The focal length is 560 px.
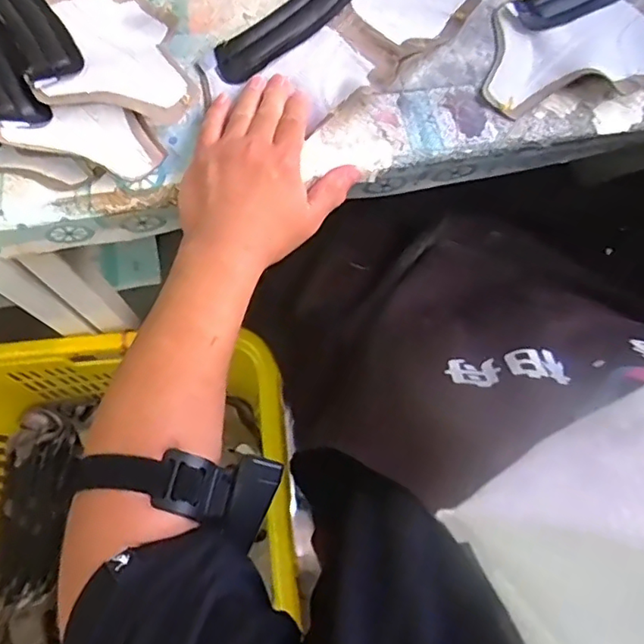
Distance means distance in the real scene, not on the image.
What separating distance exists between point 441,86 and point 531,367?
258 mm

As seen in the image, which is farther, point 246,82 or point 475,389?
point 246,82

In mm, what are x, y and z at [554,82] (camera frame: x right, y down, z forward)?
(196, -205, 469)

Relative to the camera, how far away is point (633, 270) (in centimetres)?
64.2

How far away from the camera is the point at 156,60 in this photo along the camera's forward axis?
42.6 centimetres

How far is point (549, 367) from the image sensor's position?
1.284ft

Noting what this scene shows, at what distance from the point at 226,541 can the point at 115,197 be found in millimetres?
271

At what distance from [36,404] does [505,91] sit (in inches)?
35.12

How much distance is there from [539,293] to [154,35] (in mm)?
417

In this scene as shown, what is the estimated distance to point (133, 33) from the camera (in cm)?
45.7

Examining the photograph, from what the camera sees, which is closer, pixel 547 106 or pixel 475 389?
pixel 475 389

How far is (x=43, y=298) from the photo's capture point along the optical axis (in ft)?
2.156

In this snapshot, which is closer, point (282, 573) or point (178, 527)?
point (178, 527)

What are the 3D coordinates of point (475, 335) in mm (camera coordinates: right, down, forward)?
(113, 6, 438)

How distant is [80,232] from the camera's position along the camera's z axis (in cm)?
47.0

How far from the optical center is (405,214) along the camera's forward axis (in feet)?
2.089

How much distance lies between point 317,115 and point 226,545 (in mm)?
332

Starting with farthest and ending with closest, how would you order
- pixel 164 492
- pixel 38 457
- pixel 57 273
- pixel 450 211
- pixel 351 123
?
pixel 38 457, pixel 450 211, pixel 57 273, pixel 351 123, pixel 164 492

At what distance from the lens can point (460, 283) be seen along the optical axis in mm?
527

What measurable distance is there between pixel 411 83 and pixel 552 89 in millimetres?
117

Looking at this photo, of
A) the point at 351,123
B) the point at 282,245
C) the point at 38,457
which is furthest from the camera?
the point at 38,457

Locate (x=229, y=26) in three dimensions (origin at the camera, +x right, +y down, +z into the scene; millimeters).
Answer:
(-89, -287, 500)

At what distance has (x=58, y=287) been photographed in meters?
0.632
